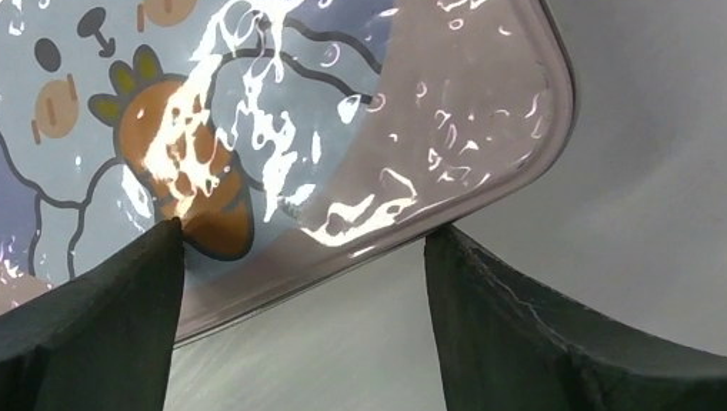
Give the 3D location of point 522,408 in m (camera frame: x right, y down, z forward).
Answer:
(0.021, 0.027, 0.087)

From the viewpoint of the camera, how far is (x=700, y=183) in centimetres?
16.8

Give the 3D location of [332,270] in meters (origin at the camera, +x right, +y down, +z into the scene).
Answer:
(-0.007, 0.014, 0.140)

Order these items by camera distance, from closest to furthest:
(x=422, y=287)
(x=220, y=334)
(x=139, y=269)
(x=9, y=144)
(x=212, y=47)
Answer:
(x=139, y=269), (x=212, y=47), (x=9, y=144), (x=422, y=287), (x=220, y=334)

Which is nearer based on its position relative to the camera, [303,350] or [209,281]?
[209,281]

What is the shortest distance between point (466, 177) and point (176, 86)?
70mm

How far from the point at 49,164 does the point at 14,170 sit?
12mm

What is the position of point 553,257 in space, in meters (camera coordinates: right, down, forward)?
(0.054, 0.015, 0.184)

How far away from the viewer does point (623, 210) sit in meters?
0.175

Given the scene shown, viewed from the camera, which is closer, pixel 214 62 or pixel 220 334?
pixel 214 62

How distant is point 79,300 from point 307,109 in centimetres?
6.2

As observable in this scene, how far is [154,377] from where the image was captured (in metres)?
0.120

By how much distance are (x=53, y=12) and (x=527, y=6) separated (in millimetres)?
114

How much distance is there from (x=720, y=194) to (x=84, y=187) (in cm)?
16.5

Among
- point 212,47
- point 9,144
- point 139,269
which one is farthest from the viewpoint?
point 9,144

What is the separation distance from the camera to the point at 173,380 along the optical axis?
241mm

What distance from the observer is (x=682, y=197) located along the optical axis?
0.170 meters

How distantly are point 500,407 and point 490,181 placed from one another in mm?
46

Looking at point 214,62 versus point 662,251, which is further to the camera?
point 662,251

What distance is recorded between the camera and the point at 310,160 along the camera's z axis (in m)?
0.135

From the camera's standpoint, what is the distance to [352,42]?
0.126 m

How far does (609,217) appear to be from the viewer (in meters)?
0.177

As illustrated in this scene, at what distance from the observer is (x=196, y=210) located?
5.75 inches
